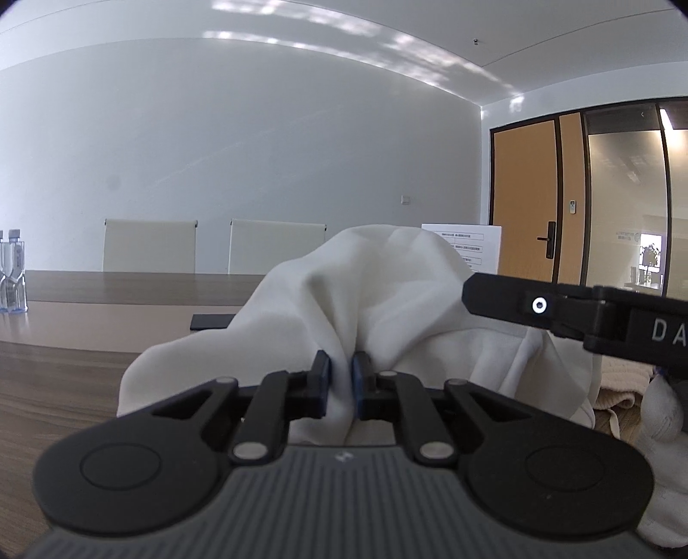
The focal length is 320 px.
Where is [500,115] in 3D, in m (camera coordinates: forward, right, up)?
(2.884, 1.731, 1.815)

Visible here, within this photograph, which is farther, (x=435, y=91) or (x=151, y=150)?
(x=435, y=91)

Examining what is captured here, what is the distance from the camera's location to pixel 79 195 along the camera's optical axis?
5.973 ft

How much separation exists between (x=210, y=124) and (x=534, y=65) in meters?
2.935

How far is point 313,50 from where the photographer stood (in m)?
2.343

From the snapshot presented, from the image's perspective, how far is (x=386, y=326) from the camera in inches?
5.38

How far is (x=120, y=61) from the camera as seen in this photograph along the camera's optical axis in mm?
1714

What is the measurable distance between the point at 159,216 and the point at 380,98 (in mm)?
2180

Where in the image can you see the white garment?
[387, 297]

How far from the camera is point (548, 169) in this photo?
241.2 cm

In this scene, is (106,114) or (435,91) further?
(435,91)

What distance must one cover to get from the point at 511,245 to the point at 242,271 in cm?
268.5

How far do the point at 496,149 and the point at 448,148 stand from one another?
579mm

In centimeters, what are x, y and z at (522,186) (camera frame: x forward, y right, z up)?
(273.9, 177.7, 94.4)

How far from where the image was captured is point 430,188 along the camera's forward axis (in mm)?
2979

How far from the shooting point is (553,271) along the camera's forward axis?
244.5cm

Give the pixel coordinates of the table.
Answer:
(65, 370)

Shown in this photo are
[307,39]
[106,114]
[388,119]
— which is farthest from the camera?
[388,119]

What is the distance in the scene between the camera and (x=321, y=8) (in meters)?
1.894
